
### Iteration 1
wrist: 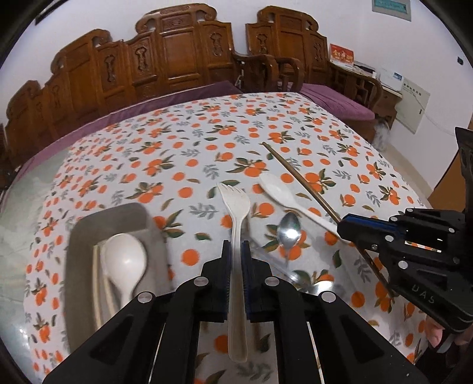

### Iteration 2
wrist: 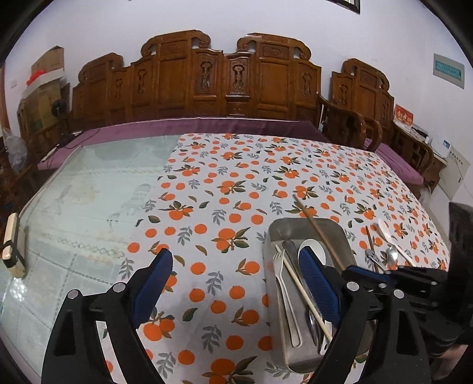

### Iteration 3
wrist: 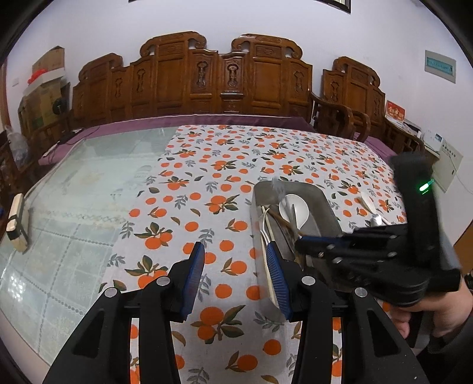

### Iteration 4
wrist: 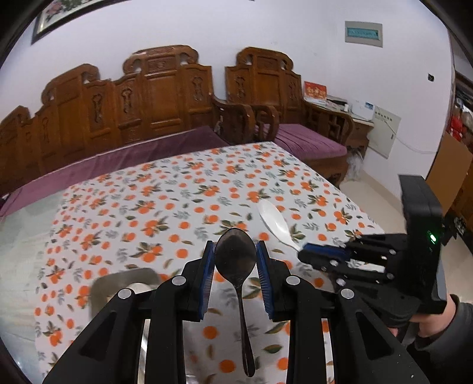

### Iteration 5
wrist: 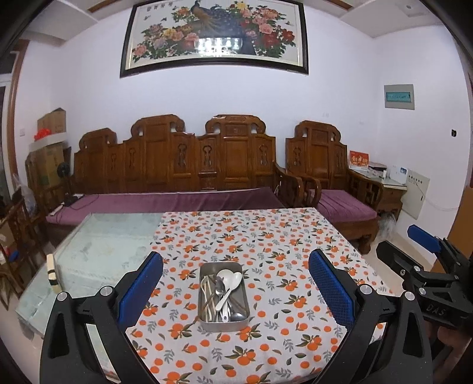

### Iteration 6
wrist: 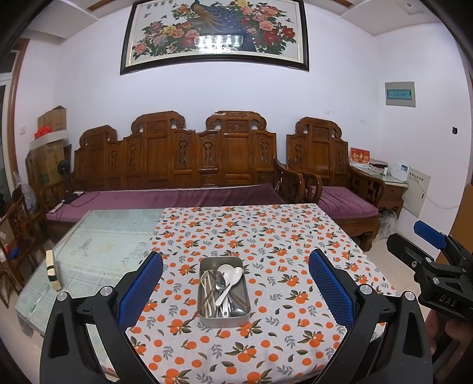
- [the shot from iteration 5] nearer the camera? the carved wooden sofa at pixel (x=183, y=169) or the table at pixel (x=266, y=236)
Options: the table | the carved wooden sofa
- the table
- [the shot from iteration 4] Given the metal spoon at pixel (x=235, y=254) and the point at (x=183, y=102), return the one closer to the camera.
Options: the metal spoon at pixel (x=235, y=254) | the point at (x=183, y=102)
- the metal spoon at pixel (x=235, y=254)
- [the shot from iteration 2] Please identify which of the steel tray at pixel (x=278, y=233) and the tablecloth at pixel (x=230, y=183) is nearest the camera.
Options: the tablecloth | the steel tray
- the steel tray
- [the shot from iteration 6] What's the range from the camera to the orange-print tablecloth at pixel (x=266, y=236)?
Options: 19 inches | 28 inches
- 28 inches
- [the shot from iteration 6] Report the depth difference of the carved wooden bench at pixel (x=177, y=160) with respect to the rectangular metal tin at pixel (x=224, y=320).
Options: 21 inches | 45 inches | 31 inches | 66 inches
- 45 inches
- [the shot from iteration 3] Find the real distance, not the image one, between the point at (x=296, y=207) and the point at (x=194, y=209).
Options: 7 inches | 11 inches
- 7 inches
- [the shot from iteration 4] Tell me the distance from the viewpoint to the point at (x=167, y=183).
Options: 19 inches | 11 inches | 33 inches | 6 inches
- 19 inches
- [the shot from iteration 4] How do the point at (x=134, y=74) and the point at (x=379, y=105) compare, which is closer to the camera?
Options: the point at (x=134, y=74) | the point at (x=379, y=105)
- the point at (x=134, y=74)
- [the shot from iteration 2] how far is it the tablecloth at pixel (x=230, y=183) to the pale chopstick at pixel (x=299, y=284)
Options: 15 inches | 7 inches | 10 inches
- 10 inches
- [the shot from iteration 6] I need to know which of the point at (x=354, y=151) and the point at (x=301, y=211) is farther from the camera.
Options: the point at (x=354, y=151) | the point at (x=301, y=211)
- the point at (x=354, y=151)
